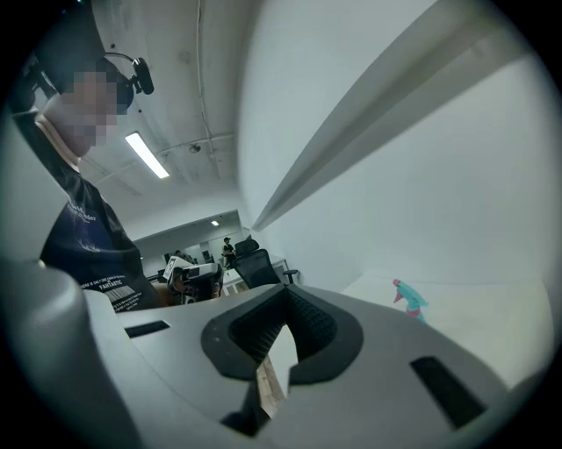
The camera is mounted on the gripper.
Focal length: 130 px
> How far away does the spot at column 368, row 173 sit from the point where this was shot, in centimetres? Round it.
Depth: 47 cm.
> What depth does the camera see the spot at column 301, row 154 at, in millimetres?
Looks like 591 mm.
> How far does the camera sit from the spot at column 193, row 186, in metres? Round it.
Roughly 2.99 m.
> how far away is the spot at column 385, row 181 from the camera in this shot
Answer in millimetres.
Approximately 414 mm.
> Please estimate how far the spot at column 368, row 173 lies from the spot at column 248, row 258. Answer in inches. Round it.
Around 59 in, point to point.
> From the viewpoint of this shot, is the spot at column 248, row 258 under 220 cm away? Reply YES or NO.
YES
